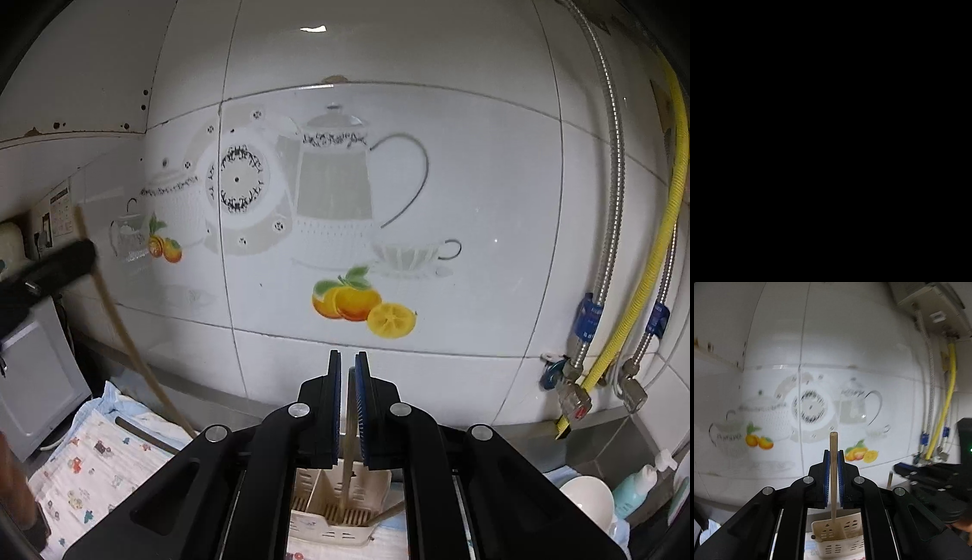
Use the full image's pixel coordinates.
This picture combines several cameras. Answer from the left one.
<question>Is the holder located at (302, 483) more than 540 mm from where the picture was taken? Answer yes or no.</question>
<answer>no</answer>
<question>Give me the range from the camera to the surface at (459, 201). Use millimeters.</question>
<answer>199 mm</answer>
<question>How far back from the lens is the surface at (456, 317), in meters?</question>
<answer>0.237 m</answer>
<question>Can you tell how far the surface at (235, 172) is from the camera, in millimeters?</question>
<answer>221 mm</answer>
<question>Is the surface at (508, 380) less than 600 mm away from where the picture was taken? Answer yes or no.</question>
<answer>yes</answer>
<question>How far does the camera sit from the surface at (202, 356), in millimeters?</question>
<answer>318 mm</answer>
